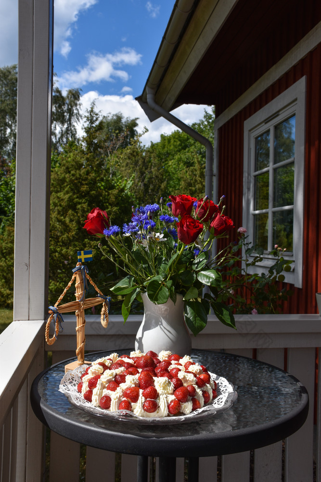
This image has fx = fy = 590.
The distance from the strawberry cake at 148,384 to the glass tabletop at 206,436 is 149 mm.
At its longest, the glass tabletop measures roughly 536 mm.
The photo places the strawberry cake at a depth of 1157 mm.
